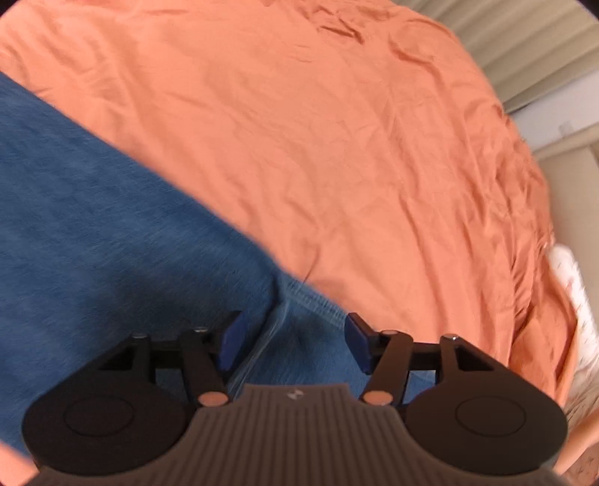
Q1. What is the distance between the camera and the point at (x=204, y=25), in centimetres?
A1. 20.2

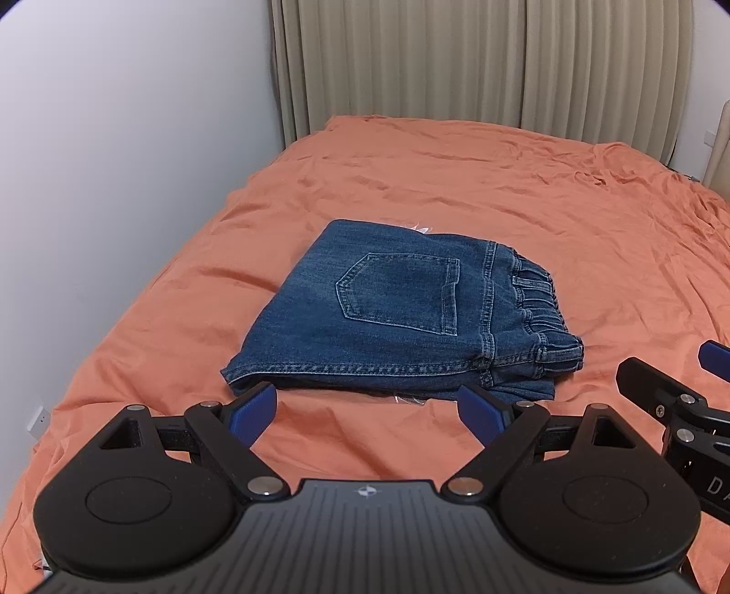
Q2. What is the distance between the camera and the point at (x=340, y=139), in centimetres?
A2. 100.7

